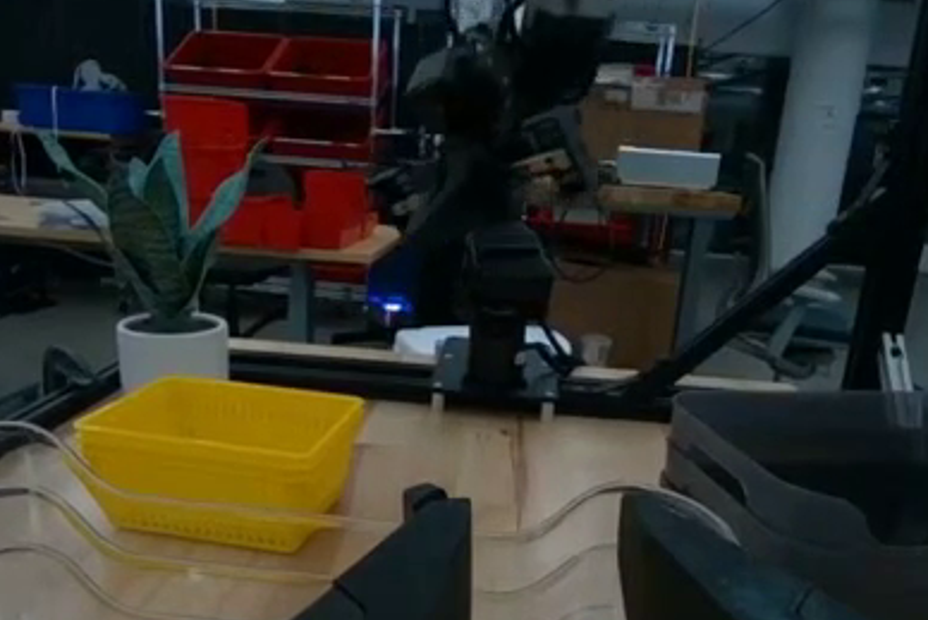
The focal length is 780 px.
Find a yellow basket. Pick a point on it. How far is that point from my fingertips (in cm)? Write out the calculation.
Where the fingertips would meet: pixel (561, 536), depth ≈ 11.0 cm
Yellow basket: pixel (288, 432), depth ≈ 57.1 cm
Ahead = object depth − fingertip depth = 57.1 − 11.0 = 46.1 cm
Right of the fingertips ≈ -15.8 cm
Down from the fingertips ≈ 0.4 cm
Straight-line distance = √(ahead² + right² + down²) = √(46.1² + (-15.8)² + 0.4²) = 48.7 cm
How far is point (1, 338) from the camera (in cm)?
337.2
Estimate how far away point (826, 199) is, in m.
4.304
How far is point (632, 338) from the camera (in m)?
2.712
